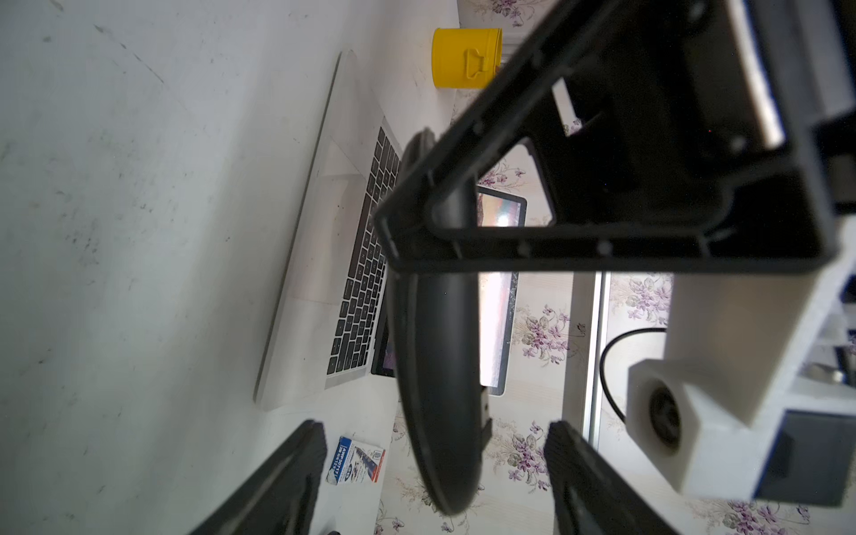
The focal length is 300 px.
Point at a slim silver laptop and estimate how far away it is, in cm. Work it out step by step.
Position in the image: (325, 322)
Edge pixels: (308, 395), (380, 107)
Span in the image = √((380 − 308)² + (395 − 107)²) = 297 px
Real span ≈ 29.9 cm
Depth = focal length × real span ÷ span in the image = 300 × 29.9 ÷ 297 = 30.2 cm
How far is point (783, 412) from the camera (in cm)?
7.7
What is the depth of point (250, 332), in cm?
21.8
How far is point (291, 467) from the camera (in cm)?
7.6
